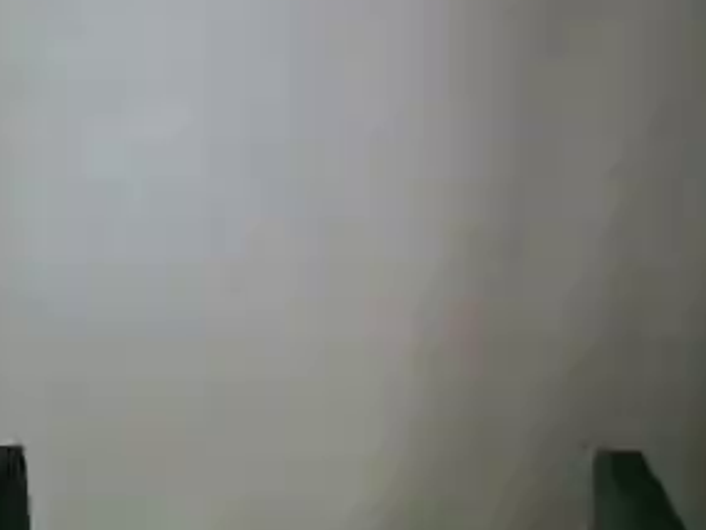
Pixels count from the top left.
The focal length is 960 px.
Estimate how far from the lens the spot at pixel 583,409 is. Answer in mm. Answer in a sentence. The spot at pixel 583,409 is at a depth of 677 mm.
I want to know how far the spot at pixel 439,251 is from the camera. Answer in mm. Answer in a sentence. From the look of it, the spot at pixel 439,251 is 631 mm from the camera.
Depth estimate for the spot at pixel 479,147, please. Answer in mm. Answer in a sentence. From the look of it, the spot at pixel 479,147 is 603 mm from the camera.
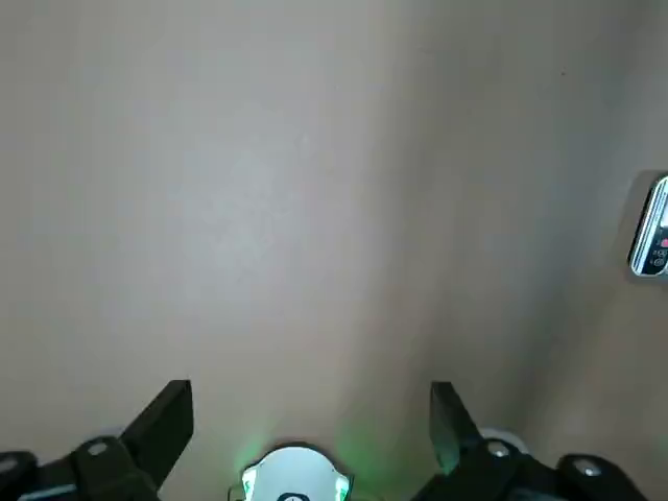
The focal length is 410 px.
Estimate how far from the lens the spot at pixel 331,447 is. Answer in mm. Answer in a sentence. The spot at pixel 331,447 is at a depth of 706 mm.
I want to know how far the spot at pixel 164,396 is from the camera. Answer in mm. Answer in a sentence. From the look of it, the spot at pixel 164,396 is 124 mm from the camera.
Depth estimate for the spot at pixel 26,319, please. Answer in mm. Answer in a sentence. From the look of it, the spot at pixel 26,319 is 626 mm from the camera.
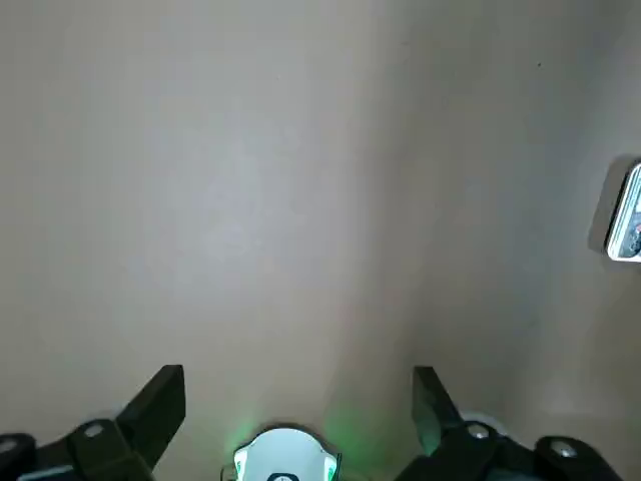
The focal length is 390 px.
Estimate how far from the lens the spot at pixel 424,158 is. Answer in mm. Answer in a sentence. The spot at pixel 424,158 is at a depth of 554 mm.
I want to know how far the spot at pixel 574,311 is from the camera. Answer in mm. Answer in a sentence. From the look of it, the spot at pixel 574,311 is 633 mm from the camera.
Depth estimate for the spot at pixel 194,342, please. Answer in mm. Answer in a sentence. From the look of it, the spot at pixel 194,342 is 646 mm from the camera.
